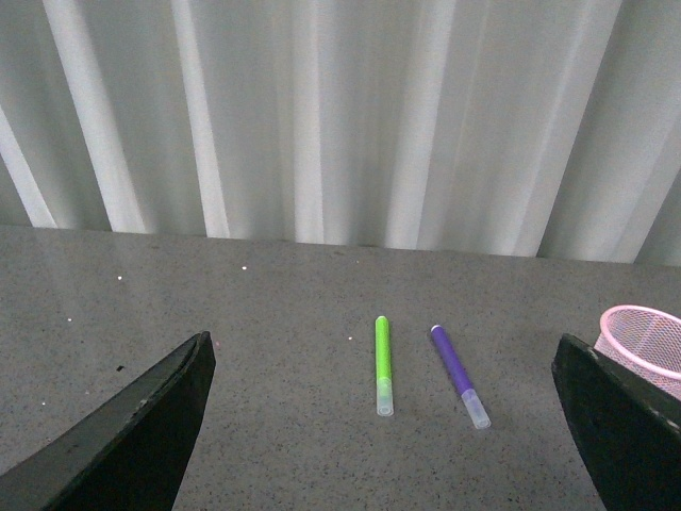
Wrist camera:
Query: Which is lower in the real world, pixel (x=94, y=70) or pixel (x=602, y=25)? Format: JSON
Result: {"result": "pixel (x=94, y=70)"}
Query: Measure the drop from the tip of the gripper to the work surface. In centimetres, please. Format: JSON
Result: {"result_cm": 26.1}
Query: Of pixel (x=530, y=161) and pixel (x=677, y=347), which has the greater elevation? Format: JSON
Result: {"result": "pixel (x=530, y=161)"}
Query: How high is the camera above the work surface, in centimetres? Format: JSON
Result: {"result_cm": 33.1}
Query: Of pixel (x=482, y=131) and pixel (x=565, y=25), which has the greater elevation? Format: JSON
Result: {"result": "pixel (x=565, y=25)"}
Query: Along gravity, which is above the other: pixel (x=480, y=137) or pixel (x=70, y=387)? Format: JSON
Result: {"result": "pixel (x=480, y=137)"}
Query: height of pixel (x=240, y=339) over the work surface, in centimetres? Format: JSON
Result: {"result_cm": 0.0}
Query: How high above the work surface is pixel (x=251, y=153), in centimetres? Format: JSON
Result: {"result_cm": 14.0}
